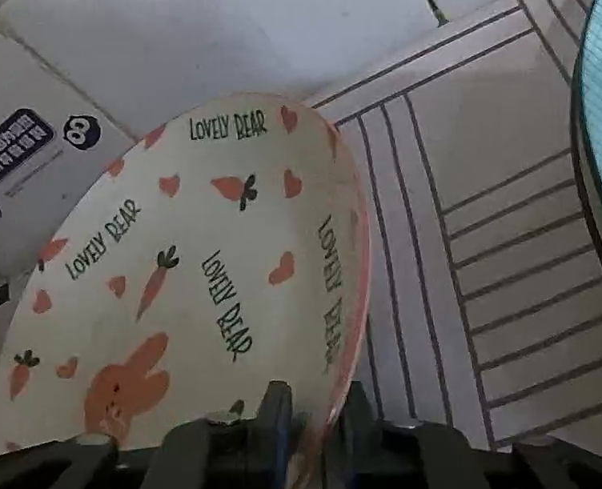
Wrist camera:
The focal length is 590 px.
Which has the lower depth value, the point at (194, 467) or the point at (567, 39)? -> the point at (194, 467)
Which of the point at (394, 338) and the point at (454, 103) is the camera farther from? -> the point at (454, 103)
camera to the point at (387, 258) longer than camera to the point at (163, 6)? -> no
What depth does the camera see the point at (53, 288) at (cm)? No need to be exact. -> 24 centimeters
